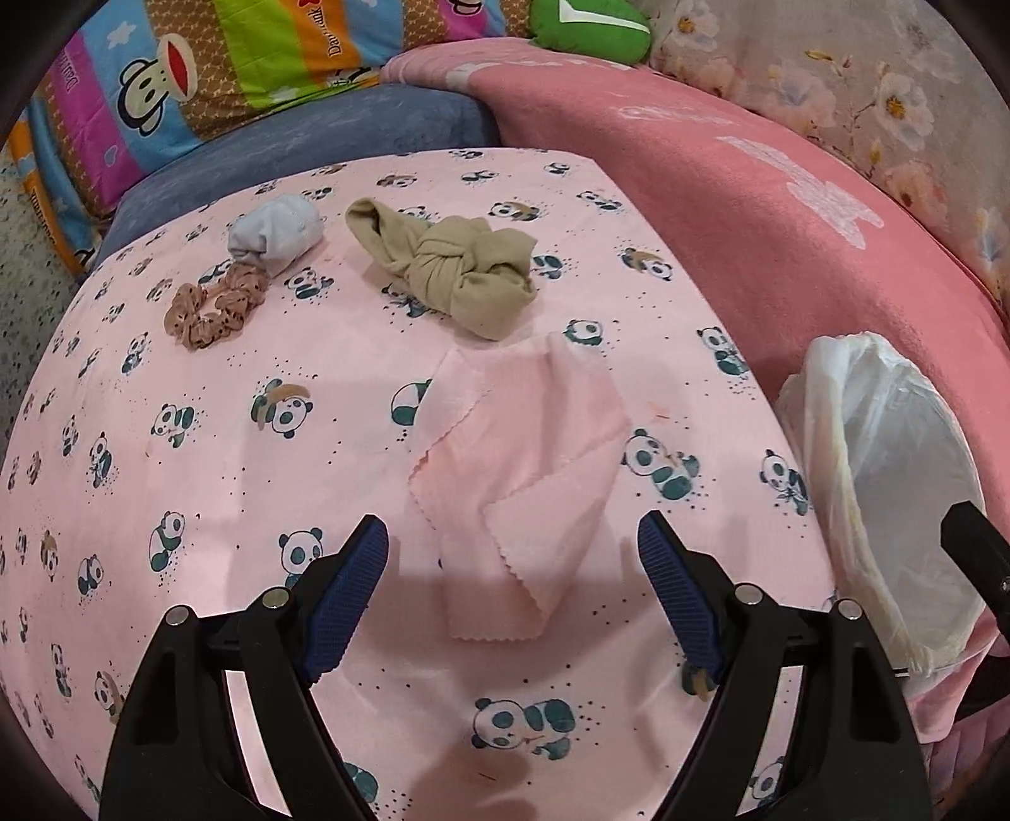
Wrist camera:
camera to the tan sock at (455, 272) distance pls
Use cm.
16.6 centimeters.
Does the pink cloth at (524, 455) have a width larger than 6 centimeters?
Yes.
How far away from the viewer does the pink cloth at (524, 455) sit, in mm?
151 millimeters.
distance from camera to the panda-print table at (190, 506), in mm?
127 millimeters.
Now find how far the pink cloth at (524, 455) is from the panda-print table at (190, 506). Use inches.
6.1 inches.
